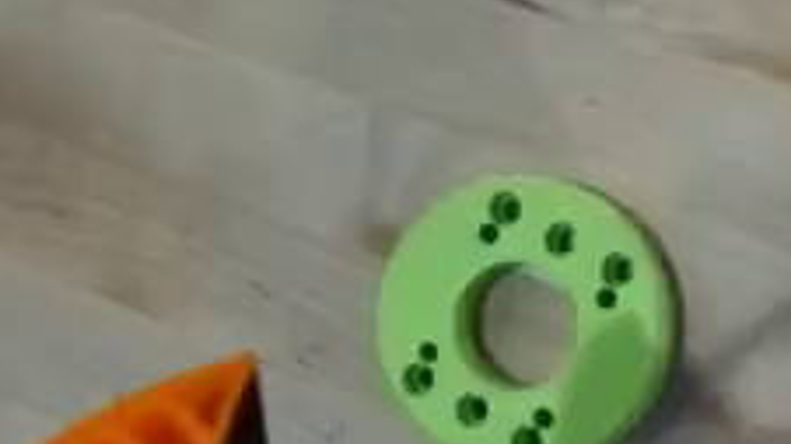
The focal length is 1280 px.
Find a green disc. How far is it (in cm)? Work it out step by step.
Pixel: (505, 225)
Endpoints: (379, 325), (677, 325)
Size in the image = 677 - 379 = 298 px
Physical size ≈ 8.9 cm
Depth = focal length × physical size / size in the image = 1280 × 8.9 / 298 = 38.2 cm
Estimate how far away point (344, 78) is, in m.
0.409
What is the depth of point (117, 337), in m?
0.429
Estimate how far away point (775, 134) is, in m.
0.378
